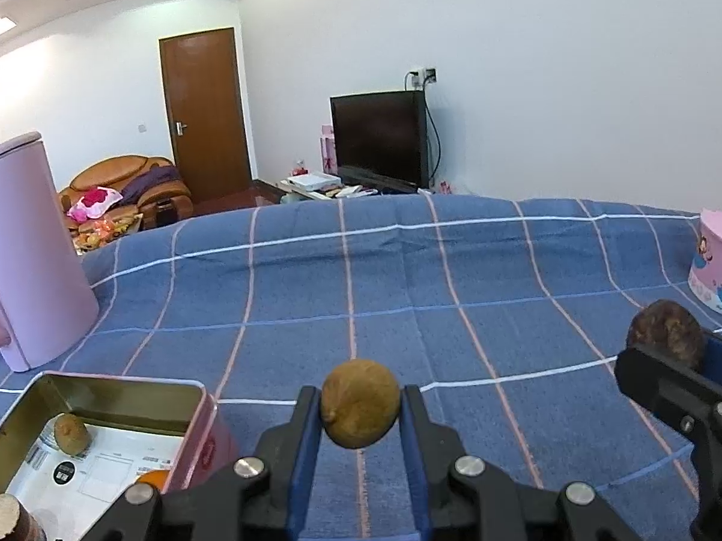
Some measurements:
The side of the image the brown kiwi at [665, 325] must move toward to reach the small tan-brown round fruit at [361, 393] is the left.
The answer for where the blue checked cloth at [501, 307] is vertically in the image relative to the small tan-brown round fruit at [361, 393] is up.
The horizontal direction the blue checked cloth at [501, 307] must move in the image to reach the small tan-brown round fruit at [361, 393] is left.
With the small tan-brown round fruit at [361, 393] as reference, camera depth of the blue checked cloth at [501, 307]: farther.
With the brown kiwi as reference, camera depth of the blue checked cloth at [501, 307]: farther.
